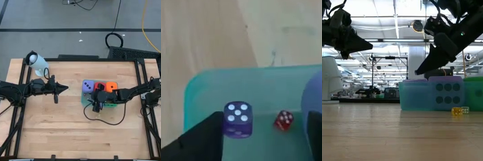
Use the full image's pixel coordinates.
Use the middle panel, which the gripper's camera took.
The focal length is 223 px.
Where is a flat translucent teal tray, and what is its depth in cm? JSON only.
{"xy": [208, 88], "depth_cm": 21.3}
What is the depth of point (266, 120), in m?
0.20
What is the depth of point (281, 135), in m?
0.20
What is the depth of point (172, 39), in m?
0.24
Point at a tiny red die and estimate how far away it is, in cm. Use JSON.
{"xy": [283, 120], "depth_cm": 20.3}
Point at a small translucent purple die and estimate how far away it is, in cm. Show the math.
Pixel: (238, 120)
Edges: (238, 101), (238, 138)
Span in the image = 138 - 101 = 37 px
Real span ≈ 1.7 cm
Distance = focal length · real span / span in the image = 223 · 1.7 / 37 = 10.2 cm
